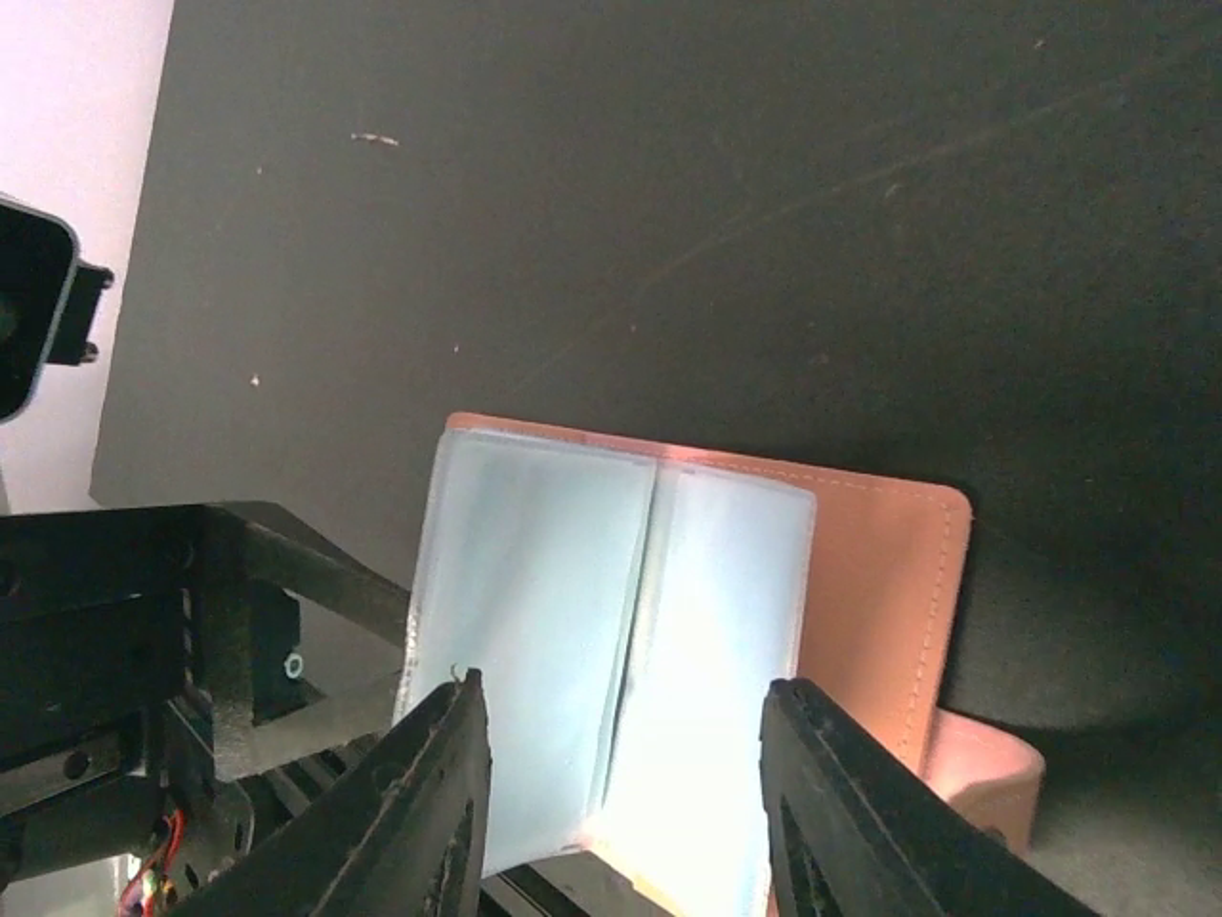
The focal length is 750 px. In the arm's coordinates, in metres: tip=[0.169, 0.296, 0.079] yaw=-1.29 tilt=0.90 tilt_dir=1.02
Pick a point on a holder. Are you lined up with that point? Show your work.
Holder: pixel (898, 593)
Where the gripper would land, going straight down: (843, 673)
Gap right in the image ~ 0.011 m
Gap up in the image ~ 0.016 m
Image right, in the arm's axes = (cos(yaw), sin(yaw)) = (cos(-1.29), sin(-1.29)) = (0.277, -0.961)
Image up, in the arm's axes = (-sin(yaw), cos(yaw)) = (0.961, 0.277)
Move = gap right * image right + gap up * image up = 0.011 * (0.277, -0.961) + 0.016 * (0.961, 0.277) = (0.018, -0.006) m
New position = tip + move = (0.169, 0.296) + (0.018, -0.006) = (0.187, 0.290) m
Length of the move = sqrt(0.018**2 + (-0.006)**2) = 0.019 m
Lined up (within 0.02 m)? 0.019 < 0.02, so yes
